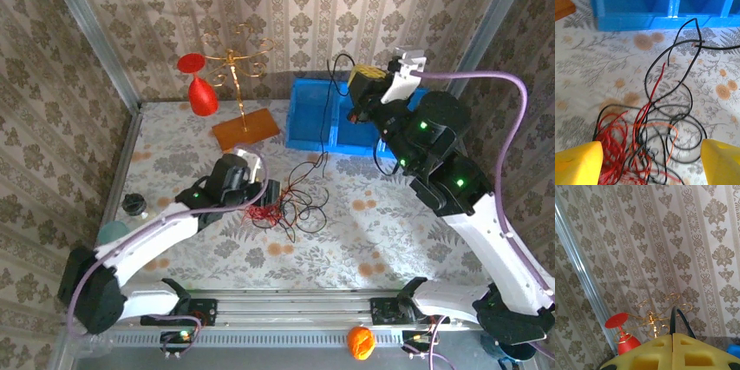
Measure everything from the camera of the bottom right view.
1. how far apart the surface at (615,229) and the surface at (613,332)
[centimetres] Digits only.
55.8
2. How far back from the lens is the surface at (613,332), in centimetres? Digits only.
99.3
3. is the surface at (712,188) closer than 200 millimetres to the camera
nope
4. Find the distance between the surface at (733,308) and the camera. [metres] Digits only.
0.591
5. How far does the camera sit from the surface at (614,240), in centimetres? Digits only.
73.5
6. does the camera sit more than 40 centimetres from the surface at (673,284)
yep
